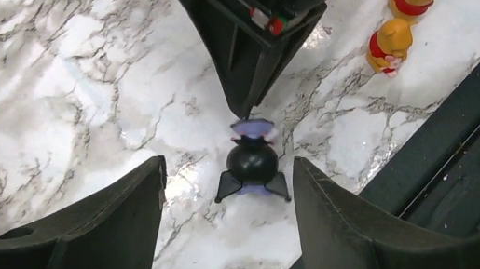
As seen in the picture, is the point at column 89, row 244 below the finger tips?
Yes.

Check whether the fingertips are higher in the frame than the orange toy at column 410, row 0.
No.

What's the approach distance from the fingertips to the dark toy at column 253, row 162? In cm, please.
Roughly 5.8 centimetres.

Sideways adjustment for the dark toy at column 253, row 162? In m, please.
Right: 0.013 metres.

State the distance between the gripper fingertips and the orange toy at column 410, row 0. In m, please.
Roughly 0.215 metres.

